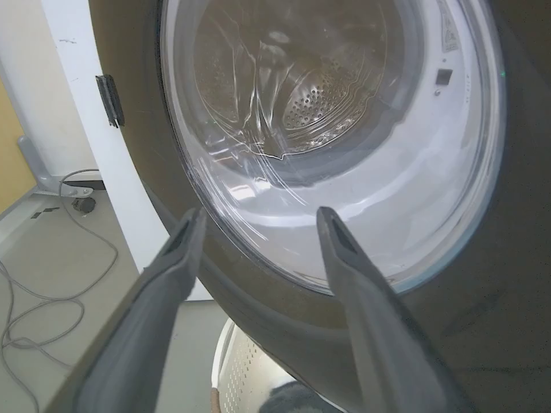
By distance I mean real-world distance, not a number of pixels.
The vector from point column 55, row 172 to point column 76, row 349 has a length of 71.9 centimeters.
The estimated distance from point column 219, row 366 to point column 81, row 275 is 55.8 centimeters.
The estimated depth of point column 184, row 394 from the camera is 49.8 centimeters.
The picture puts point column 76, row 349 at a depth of 56.1 centimeters.
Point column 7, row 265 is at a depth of 74.6 centimeters.
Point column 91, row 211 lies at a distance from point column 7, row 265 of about 28.0 centimeters.
